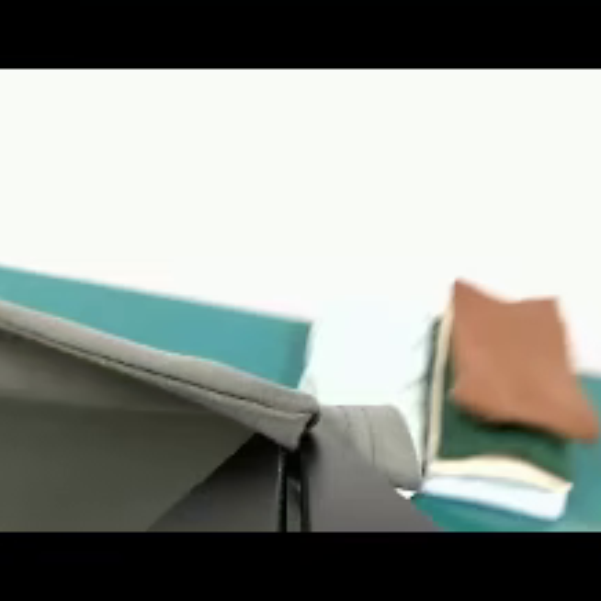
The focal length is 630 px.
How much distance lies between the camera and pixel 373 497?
4.48 inches

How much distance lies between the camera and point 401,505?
110 mm

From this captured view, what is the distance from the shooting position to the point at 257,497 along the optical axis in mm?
116

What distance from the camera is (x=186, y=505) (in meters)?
0.110

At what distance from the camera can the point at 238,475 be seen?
0.124 metres

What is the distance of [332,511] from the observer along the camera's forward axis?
0.110 metres

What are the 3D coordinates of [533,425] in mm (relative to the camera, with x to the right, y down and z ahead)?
(181, 98, 501)

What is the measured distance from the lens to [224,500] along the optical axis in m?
0.113

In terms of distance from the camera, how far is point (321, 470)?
5.02 inches

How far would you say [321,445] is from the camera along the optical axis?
0.141m
